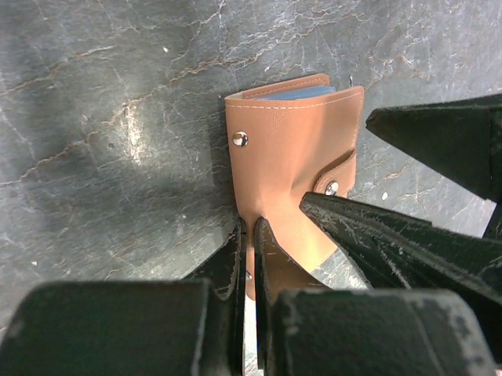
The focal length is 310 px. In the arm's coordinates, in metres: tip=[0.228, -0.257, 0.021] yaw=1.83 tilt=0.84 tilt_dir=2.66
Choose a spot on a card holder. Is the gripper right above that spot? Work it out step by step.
Card holder: at (293, 146)
Where the gripper would land: (235, 220)
Offset right in the picture ≈ 0.015 m
Offset up in the picture ≈ 0.040 m
Picture right, in the arm's axes = (cos(yaw), sin(yaw)) = (cos(1.83), sin(1.83)) = (-0.256, 0.967)
Picture up, in the arm's axes = (-sin(yaw), cos(yaw)) = (-0.967, -0.256)
Move = offset right · picture right + offset up · picture up = 0.015 · (-0.256, 0.967) + 0.040 · (-0.967, -0.256) = (-0.043, 0.004) m
New position = tip + move = (0.228, -0.257) + (-0.043, 0.004) = (0.185, -0.253) m
Length of the move = √((-0.043)² + 0.004²) = 0.043 m
Lined up (within 0.02 m)? 0.043 ≥ 0.02, so no
